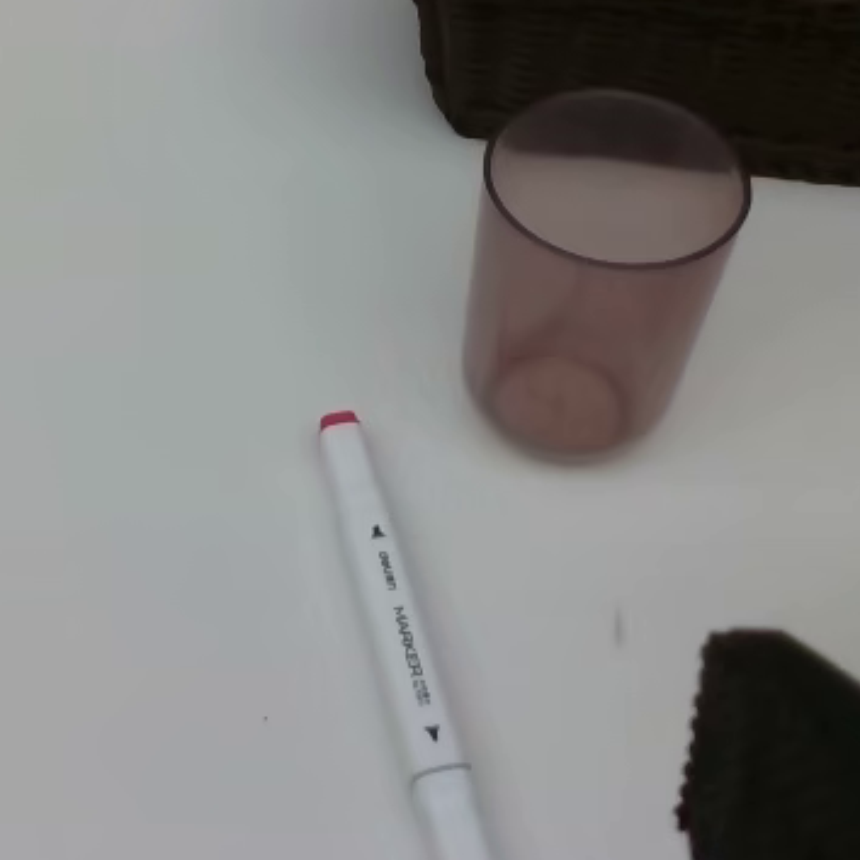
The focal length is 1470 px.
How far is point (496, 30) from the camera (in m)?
0.45
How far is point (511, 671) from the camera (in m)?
0.37
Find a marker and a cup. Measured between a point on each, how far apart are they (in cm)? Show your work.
Marker: pixel (406, 647), depth: about 35.9 cm
Cup: pixel (606, 278), depth: about 34.3 cm
Difference across the image: about 9.9 cm
Depth difference = 35.9 - 34.3 = 1.6 cm
Distance = sqrt(difference across the image^2 + depth difference^2) = sqrt(9.9^2 + 1.6^2) = 10.0 cm
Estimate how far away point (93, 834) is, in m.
0.34
